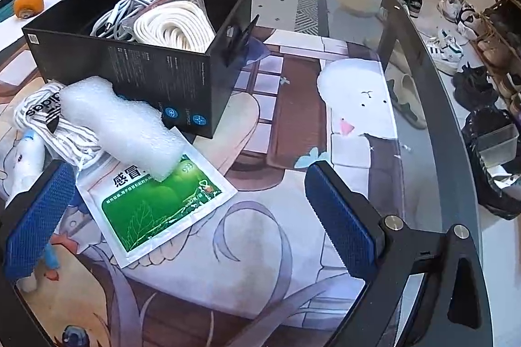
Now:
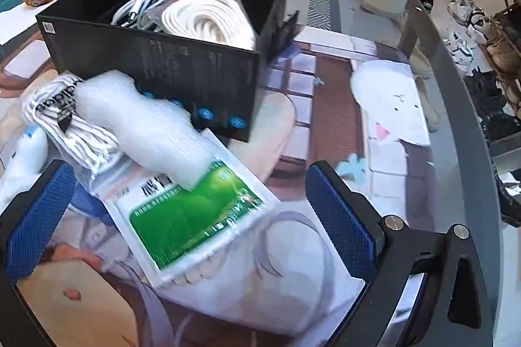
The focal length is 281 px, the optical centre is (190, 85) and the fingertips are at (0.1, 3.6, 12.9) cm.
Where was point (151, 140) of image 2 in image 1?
[126, 137]
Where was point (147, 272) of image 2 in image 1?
[116, 255]
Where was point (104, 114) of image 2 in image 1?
[86, 116]
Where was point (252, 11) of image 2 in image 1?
[214, 18]
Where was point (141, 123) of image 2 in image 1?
[118, 123]
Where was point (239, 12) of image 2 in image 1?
[203, 20]
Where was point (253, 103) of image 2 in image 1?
[211, 102]
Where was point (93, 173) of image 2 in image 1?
[79, 168]
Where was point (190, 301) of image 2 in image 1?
[153, 281]
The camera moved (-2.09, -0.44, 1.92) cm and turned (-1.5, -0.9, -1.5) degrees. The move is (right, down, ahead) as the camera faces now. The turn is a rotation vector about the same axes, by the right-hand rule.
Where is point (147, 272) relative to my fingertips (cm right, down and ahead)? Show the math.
Same point in image 1: (116, 255)
Lens distortion: too large to triangulate
Estimated depth ≈ 12.3 cm
Right of the camera ≈ -2.2 cm
Down from the camera ≈ 9.9 cm
Offset = (right, down, depth) − fingertips = (-2.2, 9.9, 12.3) − (0.1, 3.6, 12.9) = (-2.3, 6.3, -0.6) cm
Would closing now pinch that exact spot? no
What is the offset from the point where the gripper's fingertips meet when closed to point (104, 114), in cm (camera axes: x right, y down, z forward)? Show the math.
Same point in image 1: (86, 116)
Lens distortion: too large to triangulate
Estimated depth ≈ 16.6 cm
Right of the camera = (x − centre x) × depth ÷ focal length = (104 − 190) × 16.6 ÷ 281 = -5.1 cm
Down from the camera = (y − centre y) × depth ÷ focal length = (114 − 85) × 16.6 ÷ 281 = 1.7 cm
Offset = (right, down, depth) − fingertips = (-5.1, 1.7, 16.6) − (0.1, 3.6, 12.9) = (-5.2, -1.9, 3.7) cm
Would closing now pinch that exact spot? no
